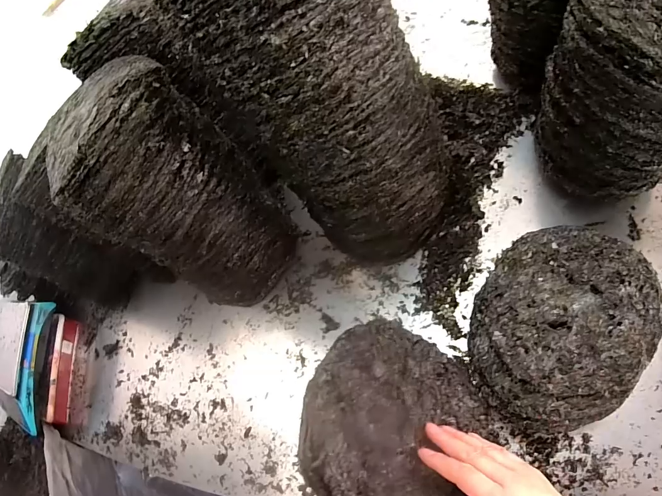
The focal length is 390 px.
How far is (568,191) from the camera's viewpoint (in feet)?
1.558

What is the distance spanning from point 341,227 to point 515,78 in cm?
42.1

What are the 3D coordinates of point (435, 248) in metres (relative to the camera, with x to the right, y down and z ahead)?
(0.148, 0.000, 0.535)

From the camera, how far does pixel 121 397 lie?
25.92 inches

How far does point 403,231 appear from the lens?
50.8cm

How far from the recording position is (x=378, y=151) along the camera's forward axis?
0.390 metres

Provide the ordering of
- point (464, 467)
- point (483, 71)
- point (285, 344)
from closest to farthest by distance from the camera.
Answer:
point (464, 467)
point (285, 344)
point (483, 71)

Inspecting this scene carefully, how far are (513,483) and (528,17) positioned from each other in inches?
23.48

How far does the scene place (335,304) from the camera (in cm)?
56.1

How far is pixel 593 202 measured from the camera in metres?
0.464

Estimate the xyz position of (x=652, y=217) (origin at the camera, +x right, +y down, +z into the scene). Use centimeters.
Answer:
(46.1, -5.8, 41.9)

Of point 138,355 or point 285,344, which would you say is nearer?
point 285,344

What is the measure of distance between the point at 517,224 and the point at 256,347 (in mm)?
432

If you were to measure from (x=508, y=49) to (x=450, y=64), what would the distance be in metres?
0.164

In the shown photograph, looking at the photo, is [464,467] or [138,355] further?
[138,355]

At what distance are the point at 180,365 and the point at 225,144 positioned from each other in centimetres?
39.4

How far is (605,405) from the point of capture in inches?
11.66

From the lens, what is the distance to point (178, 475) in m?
0.537

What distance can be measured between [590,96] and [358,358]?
356 mm

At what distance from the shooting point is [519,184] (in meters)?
0.533

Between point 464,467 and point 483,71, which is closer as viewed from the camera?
point 464,467

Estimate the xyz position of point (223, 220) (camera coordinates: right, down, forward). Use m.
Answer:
(-0.140, -0.037, 0.489)

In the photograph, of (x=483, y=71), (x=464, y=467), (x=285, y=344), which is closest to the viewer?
(x=464, y=467)
